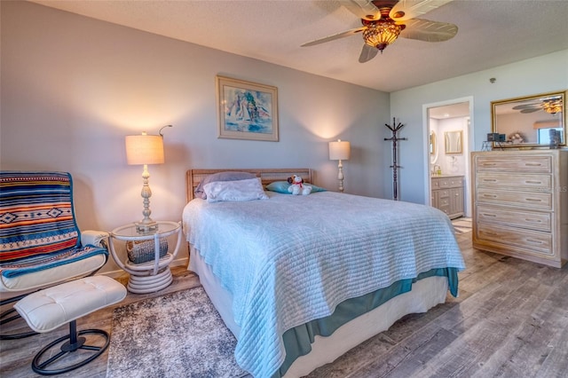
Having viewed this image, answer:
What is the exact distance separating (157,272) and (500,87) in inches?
203

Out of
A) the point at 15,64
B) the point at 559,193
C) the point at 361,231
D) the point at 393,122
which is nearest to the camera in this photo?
the point at 361,231

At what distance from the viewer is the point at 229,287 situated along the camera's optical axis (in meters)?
1.60

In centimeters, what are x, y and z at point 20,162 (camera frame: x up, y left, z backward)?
(23, 235, -235)

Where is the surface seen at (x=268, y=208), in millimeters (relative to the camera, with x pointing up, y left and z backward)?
(-173, 135, -2283)

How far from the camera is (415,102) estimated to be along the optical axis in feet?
16.2

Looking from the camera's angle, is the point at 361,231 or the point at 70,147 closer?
the point at 361,231

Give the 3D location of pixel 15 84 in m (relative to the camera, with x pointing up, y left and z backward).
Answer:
(0.92, 2.36, -2.32)

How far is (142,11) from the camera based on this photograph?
2484mm

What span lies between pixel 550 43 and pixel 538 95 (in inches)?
24.7

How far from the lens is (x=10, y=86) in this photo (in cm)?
230

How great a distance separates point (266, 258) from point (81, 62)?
2801 mm

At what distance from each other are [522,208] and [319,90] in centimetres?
314

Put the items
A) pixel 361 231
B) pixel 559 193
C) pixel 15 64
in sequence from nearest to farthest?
pixel 361 231
pixel 15 64
pixel 559 193

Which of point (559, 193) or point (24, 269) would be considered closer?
point (24, 269)

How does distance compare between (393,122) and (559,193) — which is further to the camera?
(393,122)

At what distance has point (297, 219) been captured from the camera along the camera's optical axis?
1.78 meters

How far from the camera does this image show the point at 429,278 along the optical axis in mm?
2012

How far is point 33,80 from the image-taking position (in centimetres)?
239

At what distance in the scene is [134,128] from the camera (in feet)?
9.39

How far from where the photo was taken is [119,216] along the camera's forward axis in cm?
281

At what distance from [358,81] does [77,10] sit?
12.7 feet

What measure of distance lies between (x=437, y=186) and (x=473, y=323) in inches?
149
